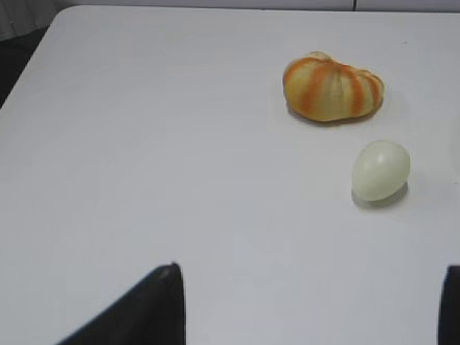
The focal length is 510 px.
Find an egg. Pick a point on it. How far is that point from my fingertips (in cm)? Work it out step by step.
Where the fingertips would meet: at (312, 307), depth: about 12.0 cm
Egg: at (380, 168), depth: about 43.9 cm
Ahead = object depth - fingertip depth = 43.9 - 12.0 = 31.9 cm
Right of the fingertips: about 6.4 cm
Down from the fingertips: about -3.2 cm
Straight-line distance = sqrt(ahead^2 + right^2 + down^2) = sqrt(31.9^2 + 6.4^2 + (-3.2)^2) = 32.7 cm
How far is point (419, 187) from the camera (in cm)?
47.2
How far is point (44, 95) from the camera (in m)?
0.548
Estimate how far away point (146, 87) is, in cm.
56.4
